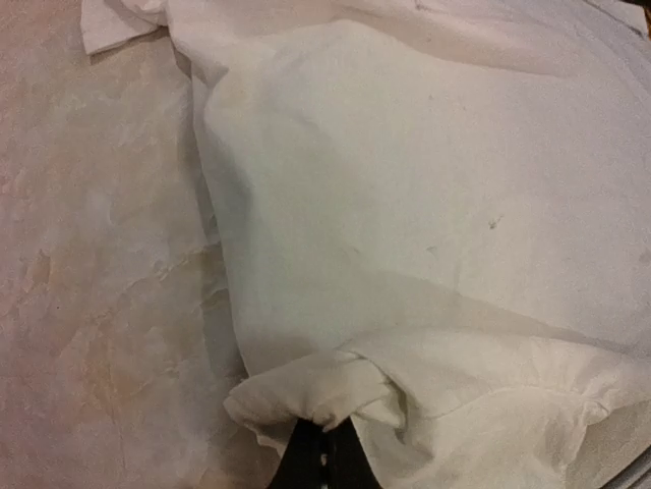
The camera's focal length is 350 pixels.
A string stretched from point 219,153 to point 587,290 would measure 24.0 cm.
Point 292,117 has a depth from the camera of 17.8 cm.
Straight-line distance, point 216,224 to point 116,92: 11.2 cm.
In the comparison between point 587,290 and point 180,386, the closer to the camera is point 180,386.
